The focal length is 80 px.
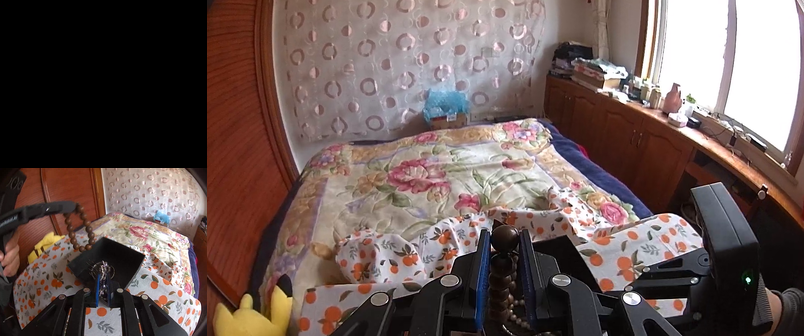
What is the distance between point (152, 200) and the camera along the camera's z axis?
3.780ft

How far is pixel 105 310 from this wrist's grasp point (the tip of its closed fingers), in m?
0.083

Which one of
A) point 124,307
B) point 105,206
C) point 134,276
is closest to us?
point 124,307

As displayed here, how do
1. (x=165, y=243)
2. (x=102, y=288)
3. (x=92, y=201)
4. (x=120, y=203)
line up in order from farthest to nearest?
(x=120, y=203) → (x=92, y=201) → (x=165, y=243) → (x=102, y=288)

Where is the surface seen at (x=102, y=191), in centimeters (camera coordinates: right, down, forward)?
(-2.3, -167.4, 158.9)

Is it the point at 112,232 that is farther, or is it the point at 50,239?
the point at 112,232

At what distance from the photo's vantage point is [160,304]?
12.1 cm

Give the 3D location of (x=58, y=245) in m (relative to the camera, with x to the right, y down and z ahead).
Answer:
(-0.203, -0.042, 0.324)

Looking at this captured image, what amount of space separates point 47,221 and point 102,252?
804 mm

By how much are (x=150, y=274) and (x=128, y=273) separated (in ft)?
0.204

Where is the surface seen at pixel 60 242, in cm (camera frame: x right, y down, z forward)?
(-20.4, -6.0, 34.1)

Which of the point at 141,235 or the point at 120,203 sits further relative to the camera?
the point at 120,203

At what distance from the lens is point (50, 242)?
530mm

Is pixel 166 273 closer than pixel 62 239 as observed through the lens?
No

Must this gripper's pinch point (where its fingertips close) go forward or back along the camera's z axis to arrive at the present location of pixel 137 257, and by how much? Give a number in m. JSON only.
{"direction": "forward", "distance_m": 0.039}

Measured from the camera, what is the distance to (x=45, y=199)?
48.9cm

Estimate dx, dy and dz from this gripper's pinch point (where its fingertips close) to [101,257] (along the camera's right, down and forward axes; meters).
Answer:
(-0.006, -0.029, 0.108)

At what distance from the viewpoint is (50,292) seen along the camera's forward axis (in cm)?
17.7

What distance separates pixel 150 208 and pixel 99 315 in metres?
1.963

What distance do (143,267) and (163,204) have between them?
1811mm

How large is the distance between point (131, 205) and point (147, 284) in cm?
194.4

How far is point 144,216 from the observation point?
5.016 feet

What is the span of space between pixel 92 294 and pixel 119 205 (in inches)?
84.30

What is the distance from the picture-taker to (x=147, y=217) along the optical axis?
4.932ft

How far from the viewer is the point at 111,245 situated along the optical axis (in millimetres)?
210

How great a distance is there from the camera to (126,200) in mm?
1515

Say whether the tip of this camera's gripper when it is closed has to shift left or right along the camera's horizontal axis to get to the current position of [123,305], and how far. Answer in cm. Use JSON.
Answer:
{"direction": "right", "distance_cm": 1.6}
